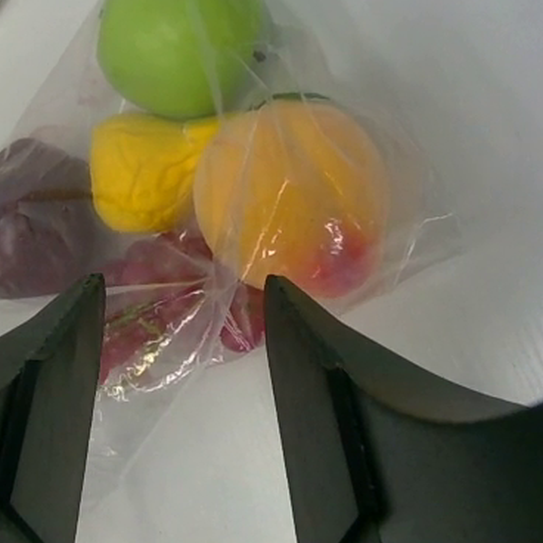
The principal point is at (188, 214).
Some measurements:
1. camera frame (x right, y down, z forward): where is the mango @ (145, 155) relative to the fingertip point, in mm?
-18, -46, 118
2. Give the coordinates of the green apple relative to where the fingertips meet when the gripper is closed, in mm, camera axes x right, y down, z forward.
-2, -103, 93
